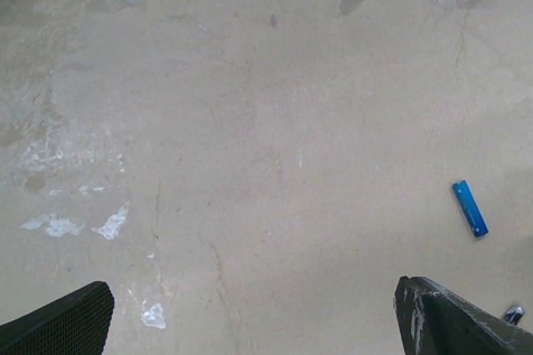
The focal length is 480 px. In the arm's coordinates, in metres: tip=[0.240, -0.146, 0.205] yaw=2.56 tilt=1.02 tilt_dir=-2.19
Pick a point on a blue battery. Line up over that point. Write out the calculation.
Blue battery: at (461, 189)
Spot straight below the gripper: (252, 290)
Error right in the image ~ 0.152 m
Error up in the image ~ 0.073 m
Image right, in the arm's axes = (cos(yaw), sin(yaw)) = (cos(2.56), sin(2.56)) = (-0.836, 0.549)
Image up, in the arm's axes = (-sin(yaw), cos(yaw)) = (-0.549, -0.836)
Move = error right * image right + error up * image up = 0.152 * (-0.836, 0.549) + 0.073 * (-0.549, -0.836) = (-0.167, 0.022) m
Goal = tip + move = (0.240, -0.146) + (-0.167, 0.022) = (0.073, -0.124) m
Length of the move = sqrt((-0.167)**2 + 0.022**2) = 0.168 m
Lined up before moving (within 0.02 m)? 0.168 >= 0.02, so no
